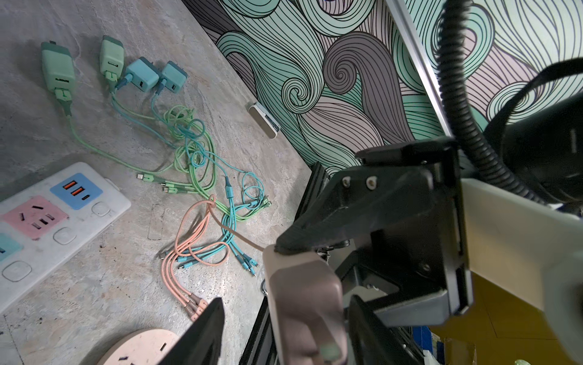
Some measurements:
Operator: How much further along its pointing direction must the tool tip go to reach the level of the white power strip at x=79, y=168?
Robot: approximately 183 mm
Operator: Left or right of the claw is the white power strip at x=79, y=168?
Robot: left
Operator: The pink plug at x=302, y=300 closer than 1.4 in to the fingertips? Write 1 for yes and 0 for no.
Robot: 1
